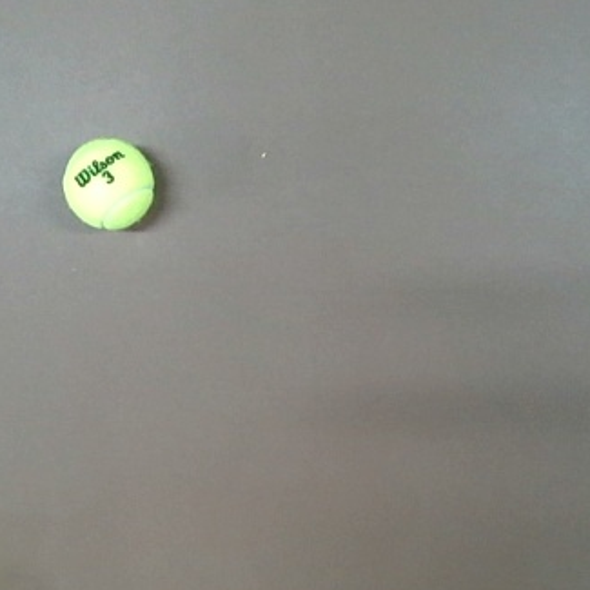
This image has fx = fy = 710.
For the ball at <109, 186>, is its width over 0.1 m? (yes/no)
no

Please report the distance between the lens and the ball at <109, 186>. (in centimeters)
About 51.0 cm.

